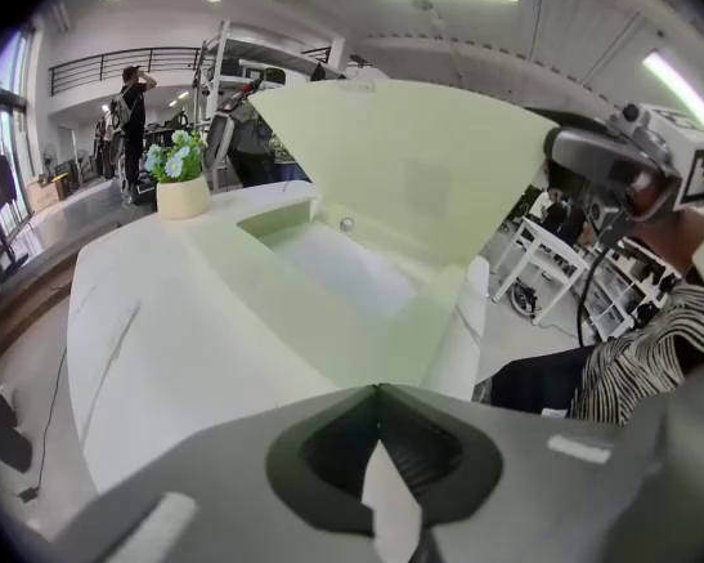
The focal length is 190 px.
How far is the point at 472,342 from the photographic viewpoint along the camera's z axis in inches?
8.75

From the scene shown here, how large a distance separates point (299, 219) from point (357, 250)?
130 millimetres

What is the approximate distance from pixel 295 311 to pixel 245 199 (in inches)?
18.77

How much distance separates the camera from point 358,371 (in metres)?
0.118

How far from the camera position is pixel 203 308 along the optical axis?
19.9cm

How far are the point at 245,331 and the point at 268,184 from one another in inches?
23.00

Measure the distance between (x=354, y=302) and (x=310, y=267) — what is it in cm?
8.8

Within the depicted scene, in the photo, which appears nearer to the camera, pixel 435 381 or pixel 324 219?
pixel 435 381

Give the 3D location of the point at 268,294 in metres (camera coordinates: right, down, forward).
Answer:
(-0.070, 0.010, 0.158)

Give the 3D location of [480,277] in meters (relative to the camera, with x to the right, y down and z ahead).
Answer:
(0.272, -0.011, 0.360)

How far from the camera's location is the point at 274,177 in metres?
1.649

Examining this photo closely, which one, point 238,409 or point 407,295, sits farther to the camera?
point 407,295

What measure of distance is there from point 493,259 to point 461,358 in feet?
9.987

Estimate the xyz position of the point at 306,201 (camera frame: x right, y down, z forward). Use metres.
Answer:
(-0.086, -0.151, 0.352)

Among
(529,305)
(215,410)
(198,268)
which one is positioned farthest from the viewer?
(529,305)

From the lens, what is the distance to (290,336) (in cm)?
13.2

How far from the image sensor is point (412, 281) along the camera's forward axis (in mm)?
300

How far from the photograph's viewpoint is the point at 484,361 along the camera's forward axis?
1.052 metres

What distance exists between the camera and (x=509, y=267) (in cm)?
231.3

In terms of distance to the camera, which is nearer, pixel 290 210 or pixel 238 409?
pixel 238 409

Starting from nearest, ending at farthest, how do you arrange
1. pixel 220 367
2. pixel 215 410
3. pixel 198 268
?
pixel 215 410, pixel 220 367, pixel 198 268

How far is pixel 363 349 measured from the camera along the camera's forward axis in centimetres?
13.1

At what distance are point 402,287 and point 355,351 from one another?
0.576 feet
